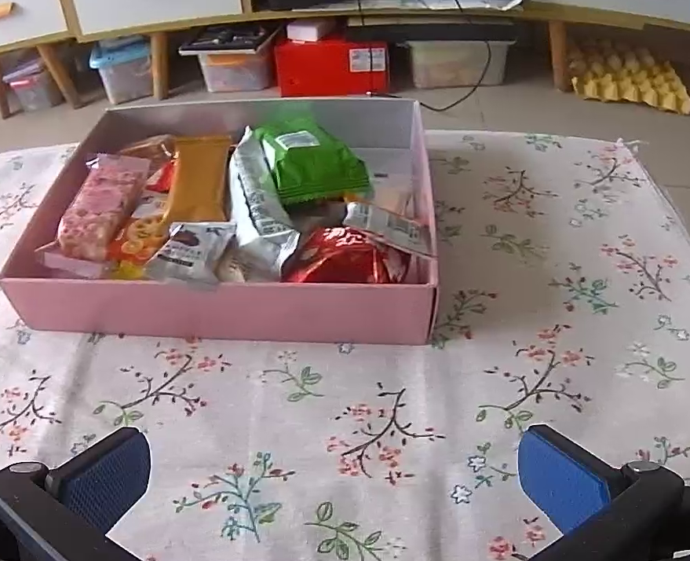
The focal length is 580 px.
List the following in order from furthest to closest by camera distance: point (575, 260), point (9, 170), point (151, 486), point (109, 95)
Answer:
1. point (109, 95)
2. point (9, 170)
3. point (575, 260)
4. point (151, 486)

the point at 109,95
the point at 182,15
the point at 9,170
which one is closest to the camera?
the point at 9,170

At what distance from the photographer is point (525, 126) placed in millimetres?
1043

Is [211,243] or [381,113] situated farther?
[381,113]

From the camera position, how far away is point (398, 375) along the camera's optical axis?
29.9cm

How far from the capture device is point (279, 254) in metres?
0.303

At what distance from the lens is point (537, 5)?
97.3cm

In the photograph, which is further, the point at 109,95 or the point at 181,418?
the point at 109,95

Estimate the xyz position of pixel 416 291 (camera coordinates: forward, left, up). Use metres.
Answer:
(0.284, -0.035, -0.005)

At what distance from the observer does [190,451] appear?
270 mm

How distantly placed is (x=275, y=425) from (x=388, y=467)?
0.060 m

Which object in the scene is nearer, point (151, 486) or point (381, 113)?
point (151, 486)

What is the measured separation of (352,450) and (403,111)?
0.257 meters

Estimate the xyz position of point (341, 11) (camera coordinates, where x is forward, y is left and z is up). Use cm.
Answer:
(101.6, 0.4, 50.3)

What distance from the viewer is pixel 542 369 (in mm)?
294

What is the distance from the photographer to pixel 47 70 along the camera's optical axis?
46.00 inches

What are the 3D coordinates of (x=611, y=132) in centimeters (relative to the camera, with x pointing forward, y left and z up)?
(103.2, -51.9, 28.9)

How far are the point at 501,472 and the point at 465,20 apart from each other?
976 millimetres

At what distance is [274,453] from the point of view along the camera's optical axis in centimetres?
26.9

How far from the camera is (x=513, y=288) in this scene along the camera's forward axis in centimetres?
33.7

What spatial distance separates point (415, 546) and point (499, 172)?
0.280 m

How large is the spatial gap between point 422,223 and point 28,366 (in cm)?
24.7

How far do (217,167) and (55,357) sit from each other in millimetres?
156
